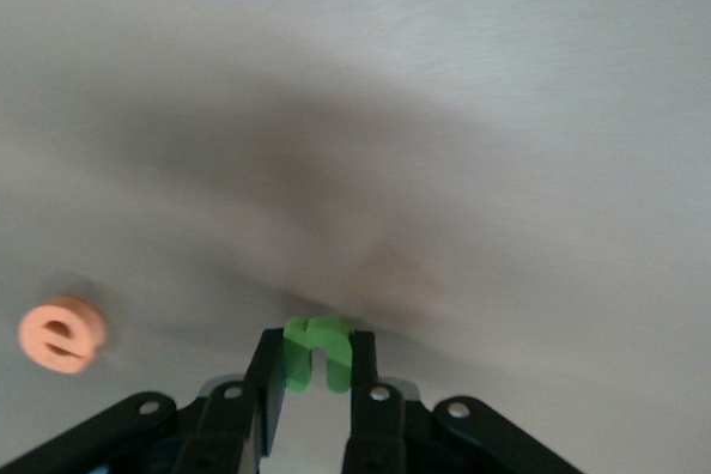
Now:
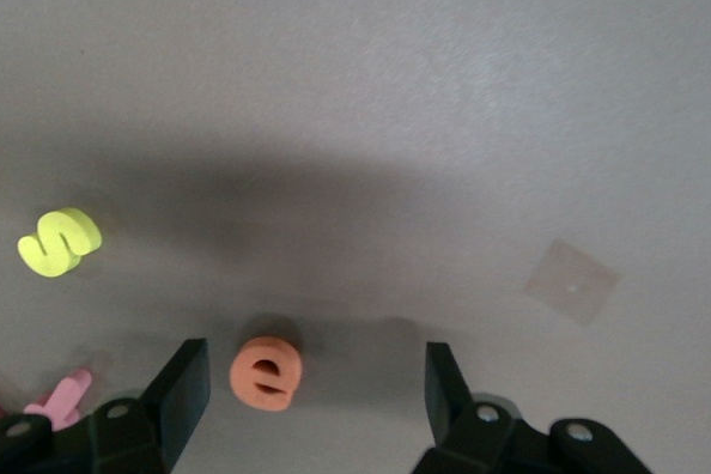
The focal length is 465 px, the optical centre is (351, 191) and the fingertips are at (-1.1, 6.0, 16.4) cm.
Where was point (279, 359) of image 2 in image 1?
[72, 322]
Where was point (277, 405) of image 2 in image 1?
[70, 367]
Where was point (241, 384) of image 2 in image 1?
[30, 342]
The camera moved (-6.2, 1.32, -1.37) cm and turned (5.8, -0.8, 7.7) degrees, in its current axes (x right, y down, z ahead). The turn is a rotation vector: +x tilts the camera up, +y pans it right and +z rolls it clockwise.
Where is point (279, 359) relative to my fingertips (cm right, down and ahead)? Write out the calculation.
Match in image 1: (72, 322)
Lens distortion: small
With the camera's turn undone = (72, 322) rotated by (-5.8, 0.8, -7.7) degrees = (94, 411)
Disparity in x = 94 − 279 = -185 px
Pixels from centre = 94 − 351 = -257 px
Depth = (focal length × move right − pixels from centre × move ahead) / disparity = (465 × (-6.2) − (-257) × (-1.37)) / (-185) = (-2883 − 352.09) / (-185) = -3235.09 / (-185) = 17.5 cm
Right of the camera = (x − centre x) × depth / focal length = (279 − 351) × 17.5 / 465 = -2.7 cm
Down from the camera = (y − centre y) × depth / focal length = (359 − 191) × 17.5 / 465 = 6.3 cm
From the fingertips = (right, down, depth) − fingertips = (-2.7, 6.3, 17.5) − (-1.1, 6.0, 16.4) = (-1.6, 0.3, 1.1) cm
Between the fingers? maybe
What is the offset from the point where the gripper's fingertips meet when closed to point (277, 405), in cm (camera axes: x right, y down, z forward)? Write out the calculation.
Match in image 1: (70, 367)
Lens distortion: small
With the camera's turn undone = (70, 367) rotated by (-5.8, 0.8, -7.7) degrees = (96, 459)
Disparity in x = 96 − 277 = -181 px
Pixels from centre = 96 − 351 = -255 px
Depth = (focal length × move right − pixels from centre × move ahead) / disparity = (465 × (-6.2) − (-255) × (-1.37)) / (-181) = (-2883 − 349.35) / (-181) = -3232.35 / (-181) = 17.9 cm
Right of the camera = (x − centre x) × depth / focal length = (277 − 351) × 17.9 / 465 = -2.8 cm
Down from the camera = (y − centre y) × depth / focal length = (405 − 191) × 17.9 / 465 = 8.2 cm
From the fingertips = (right, down, depth) − fingertips = (-2.8, 8.2, 17.9) − (-1.1, 6.0, 16.4) = (-1.7, 2.2, 1.5) cm
Between the fingers? no
